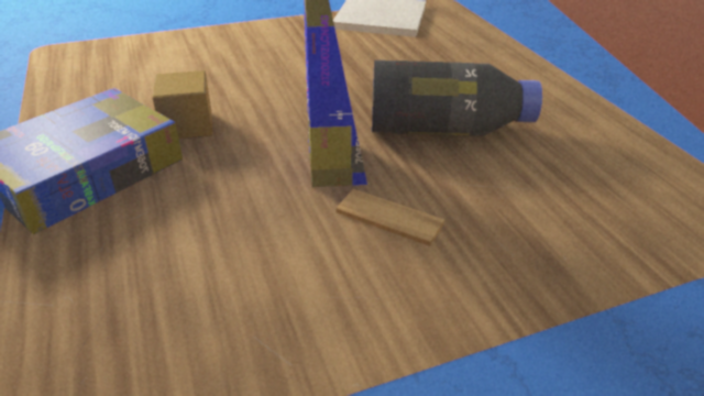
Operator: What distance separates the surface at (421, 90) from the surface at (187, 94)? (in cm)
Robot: 16
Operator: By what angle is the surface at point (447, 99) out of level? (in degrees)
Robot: 63
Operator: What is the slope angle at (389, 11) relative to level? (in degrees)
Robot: 0
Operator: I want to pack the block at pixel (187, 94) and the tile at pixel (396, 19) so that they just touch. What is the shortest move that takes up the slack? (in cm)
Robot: 20
